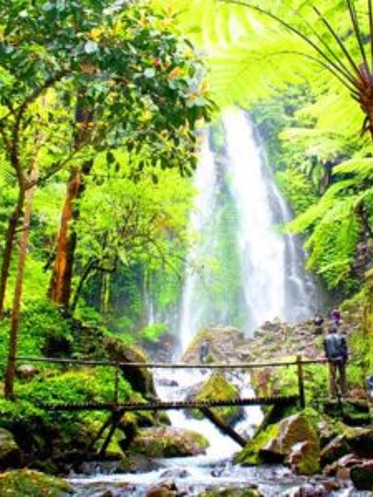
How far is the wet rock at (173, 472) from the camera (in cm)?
668.2
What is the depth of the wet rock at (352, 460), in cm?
598.8
